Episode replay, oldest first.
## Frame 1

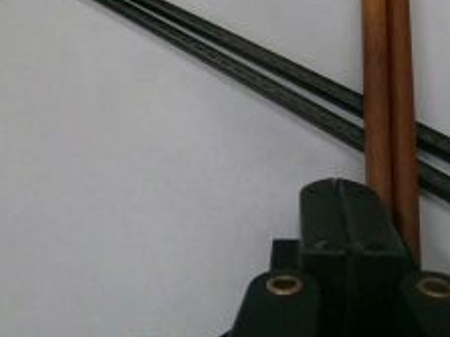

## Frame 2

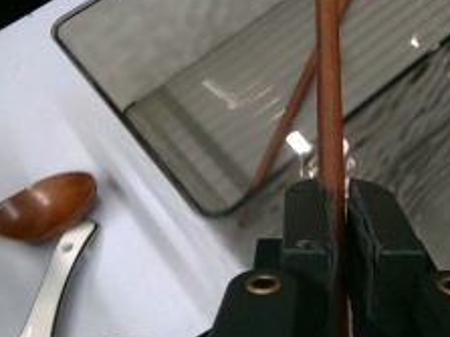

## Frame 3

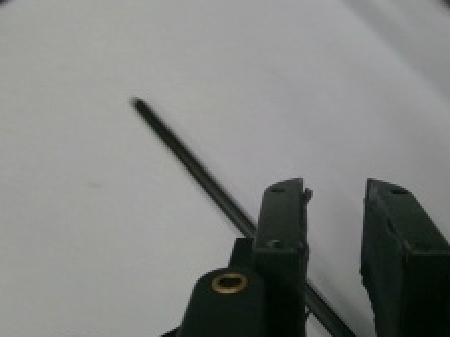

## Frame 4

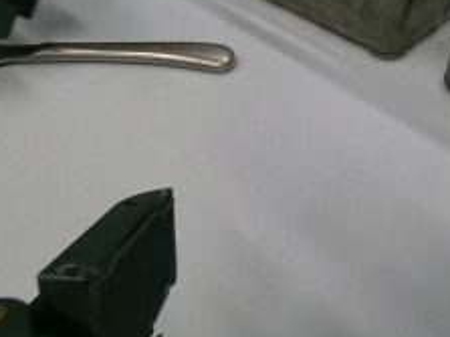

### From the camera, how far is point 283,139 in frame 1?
~0.122 metres

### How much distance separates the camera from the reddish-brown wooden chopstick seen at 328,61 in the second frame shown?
~0.104 metres

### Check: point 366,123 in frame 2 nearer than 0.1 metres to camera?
nope

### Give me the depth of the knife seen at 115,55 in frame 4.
~0.249 metres

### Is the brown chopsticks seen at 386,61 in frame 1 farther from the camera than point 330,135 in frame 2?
yep

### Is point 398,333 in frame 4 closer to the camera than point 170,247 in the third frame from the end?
yep

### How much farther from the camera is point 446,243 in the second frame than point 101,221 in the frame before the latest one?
0.053 metres

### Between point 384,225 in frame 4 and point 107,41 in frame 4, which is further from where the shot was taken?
point 107,41 in frame 4

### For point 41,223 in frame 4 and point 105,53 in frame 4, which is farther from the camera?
point 105,53 in frame 4

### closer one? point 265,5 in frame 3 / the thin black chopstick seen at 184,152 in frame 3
the thin black chopstick seen at 184,152 in frame 3

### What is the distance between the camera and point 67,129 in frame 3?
~0.179 metres

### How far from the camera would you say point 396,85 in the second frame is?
~0.177 metres

